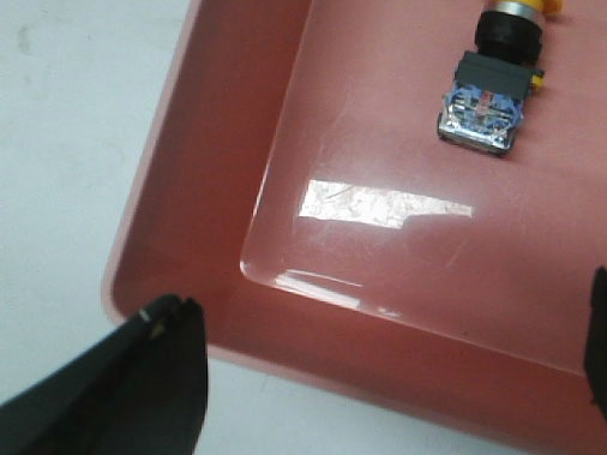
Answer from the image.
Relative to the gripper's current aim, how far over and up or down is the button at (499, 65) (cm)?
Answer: 5.0 centimeters right and 2.2 centimeters up
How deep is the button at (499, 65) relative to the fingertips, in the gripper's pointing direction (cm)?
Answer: 17.2 centimeters
